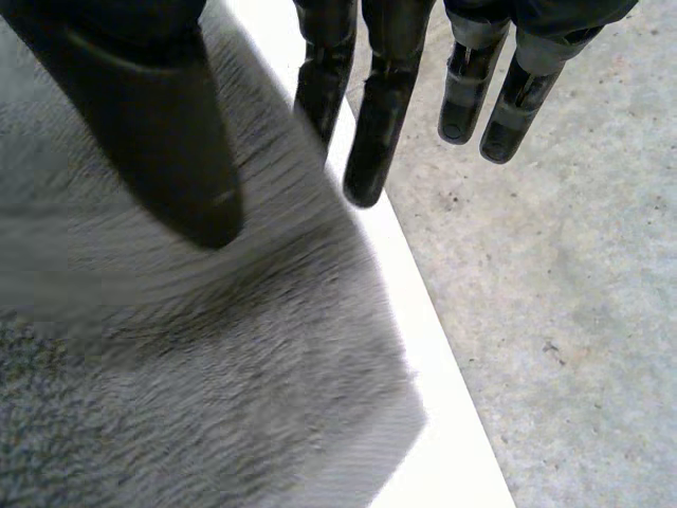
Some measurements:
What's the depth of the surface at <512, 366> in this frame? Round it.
~19 in
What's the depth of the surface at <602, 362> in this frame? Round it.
~17 in
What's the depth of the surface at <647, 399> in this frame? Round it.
~17 in
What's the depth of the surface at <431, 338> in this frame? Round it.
~18 in
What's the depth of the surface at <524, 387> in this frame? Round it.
~19 in
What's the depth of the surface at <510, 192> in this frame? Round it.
~19 in
